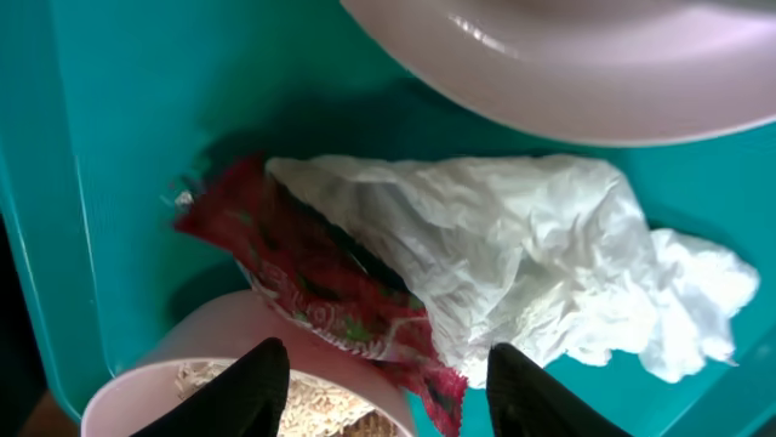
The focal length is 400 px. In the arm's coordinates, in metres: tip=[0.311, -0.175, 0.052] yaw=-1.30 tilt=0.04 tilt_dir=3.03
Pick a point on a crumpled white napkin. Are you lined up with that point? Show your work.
Crumpled white napkin: at (521, 262)
Going straight down, the gripper lands at: (387, 269)
Gap right in the image ≈ 0.044 m
Gap up in the image ≈ 0.001 m
Image right, in the arm's axes = (cos(yaw), sin(yaw)) = (cos(-1.30), sin(-1.30)) = (0.267, -0.964)
Image up, in the arm's axes = (-sin(yaw), cos(yaw)) = (0.964, 0.267)
Move = gap right × image right + gap up × image up = 0.044 × (0.267, -0.964) + 0.001 × (0.964, 0.267) = (0.013, -0.042) m
Target = tip + move = (0.311, -0.175) + (0.013, -0.042) = (0.324, -0.217) m
Length of the move = √(0.013² + (-0.042)²) = 0.044 m
Lined up (within 0.02 m)? 0.044 ≥ 0.02, so no
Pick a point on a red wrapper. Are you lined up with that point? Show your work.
Red wrapper: at (327, 291)
Going straight down, the gripper lands at: (387, 269)
Gap right in the image ≈ -0.018 m
Gap up in the image ≈ -0.001 m
Image right, in the arm's axes = (cos(yaw), sin(yaw)) = (cos(-1.30), sin(-1.30)) = (0.267, -0.964)
Image up, in the arm's axes = (-sin(yaw), cos(yaw)) = (0.964, 0.267)
Move = gap right × image right + gap up × image up = -0.018 × (0.267, -0.964) + (-0.001) × (0.964, 0.267) = (-0.006, 0.017) m
Target = tip + move = (0.311, -0.175) + (-0.006, 0.017) = (0.305, -0.158) m
Length of the move = √((-0.006)² + 0.017²) = 0.018 m
Lined up (within 0.02 m)? 0.018 < 0.02, so yes
